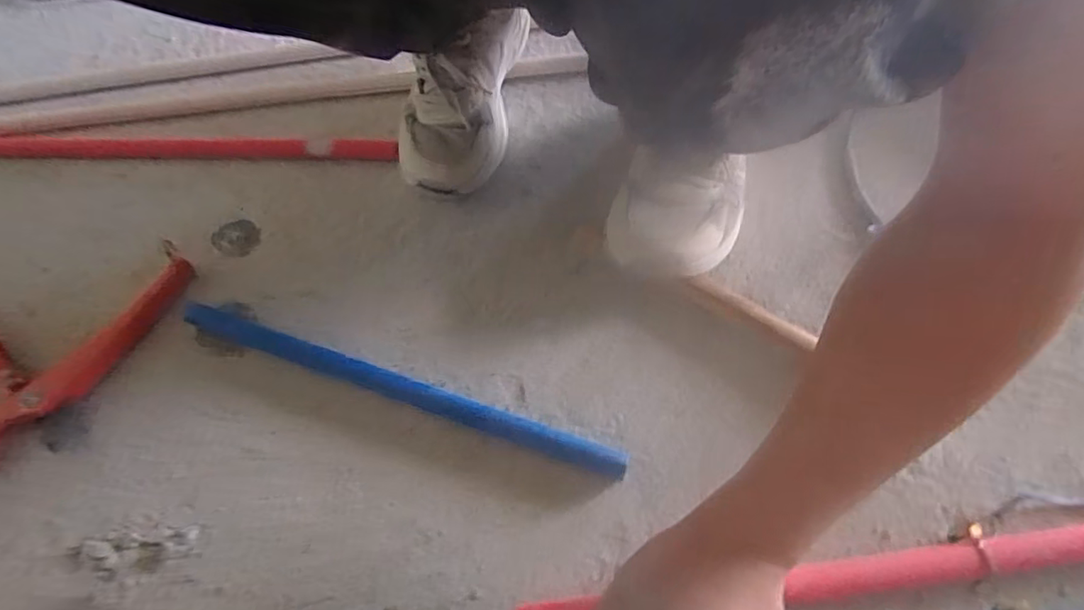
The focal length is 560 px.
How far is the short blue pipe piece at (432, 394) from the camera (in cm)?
44.7
